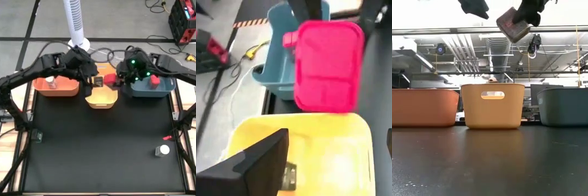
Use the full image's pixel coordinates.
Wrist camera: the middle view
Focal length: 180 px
[request] In the eye-in-hand camera, how far vertically is the yellow bin seen at [308, 153] from the gripper's approach line?
[reply] Down 8.1in
[request] right shift needed to reach the yellow bin seen at [308, 153]? Yes or no?
[reply] No
[request] Compute the distance along the gripper's forward axis from the finger tips to the yellow bin seen at [308, 153].
[reply] 10.9in
